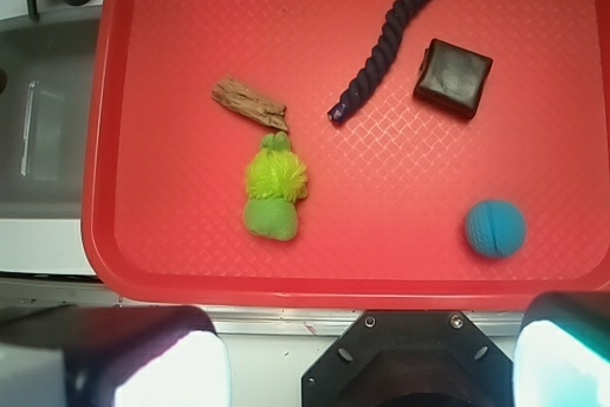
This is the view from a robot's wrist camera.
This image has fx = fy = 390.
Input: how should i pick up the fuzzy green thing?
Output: gently, around its middle
Input: In this image, is the blue ball near 494,227 narrower than 4in? Write 1 for yes and 0 for no.
Output: 1
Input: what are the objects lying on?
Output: they're on a red tray with a textured surface.
Input: distance camera the blue ball near 494,227
Tell me briefly.
Output: Maybe 10in.
Input: What's the range from the camera to the red tray near 352,283? Tell me briefly.
Output: 11in or so.
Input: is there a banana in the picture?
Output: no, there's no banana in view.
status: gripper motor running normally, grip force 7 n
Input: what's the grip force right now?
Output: the grip force is 7 n.
